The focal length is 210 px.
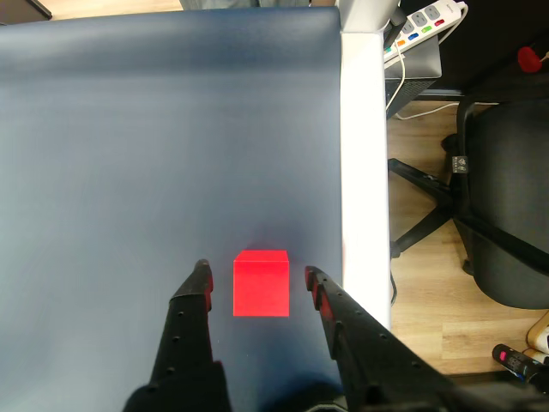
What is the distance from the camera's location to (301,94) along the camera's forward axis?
197mm

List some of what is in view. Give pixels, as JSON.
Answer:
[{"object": "red cube", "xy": [261, 283]}]

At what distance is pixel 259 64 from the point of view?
0.198 m

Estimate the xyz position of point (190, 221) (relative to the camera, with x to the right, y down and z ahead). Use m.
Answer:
(-0.074, 0.014, 0.198)

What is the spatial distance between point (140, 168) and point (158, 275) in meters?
0.103

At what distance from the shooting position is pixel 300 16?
0.197 metres

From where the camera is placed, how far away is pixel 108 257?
20.0 cm

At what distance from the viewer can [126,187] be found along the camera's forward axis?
200 millimetres

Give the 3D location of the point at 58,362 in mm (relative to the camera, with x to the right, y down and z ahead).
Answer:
(-206, 154, 203)

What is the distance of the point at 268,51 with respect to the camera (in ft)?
0.647

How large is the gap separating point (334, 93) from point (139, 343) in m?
0.299

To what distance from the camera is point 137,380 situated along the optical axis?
0.199 meters

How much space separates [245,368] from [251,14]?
1.081ft

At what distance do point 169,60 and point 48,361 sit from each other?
317mm

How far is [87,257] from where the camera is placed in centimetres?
20.1
